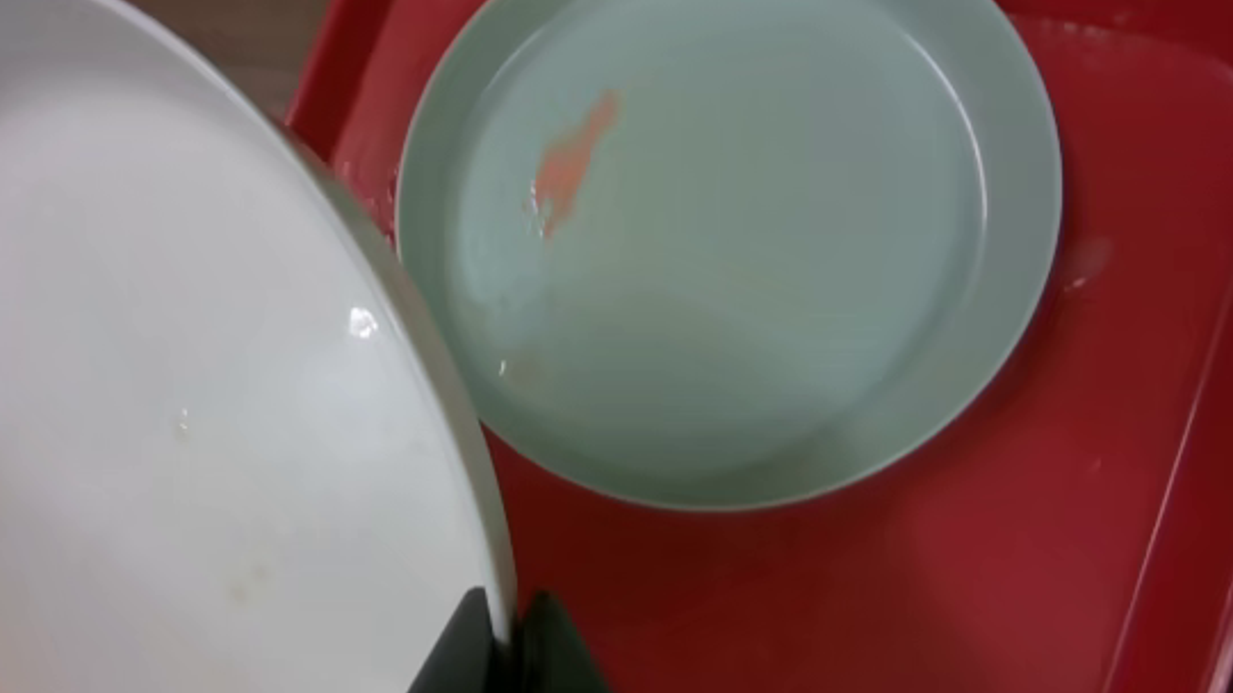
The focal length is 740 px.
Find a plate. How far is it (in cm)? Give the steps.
Position in the image: (728, 197)
Endpoints: (397, 225), (1058, 225)
Apparent span = 1058 − 397 = 661 px
Real span ≈ 18.5 cm
Depth = focal length × real span ÷ apparent span = 740 × 18.5 ÷ 661 = 20.7 cm
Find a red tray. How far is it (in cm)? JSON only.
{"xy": [976, 612], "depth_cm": 19.8}
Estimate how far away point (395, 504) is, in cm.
10.2
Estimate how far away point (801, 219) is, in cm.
22.2
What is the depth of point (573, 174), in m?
0.241
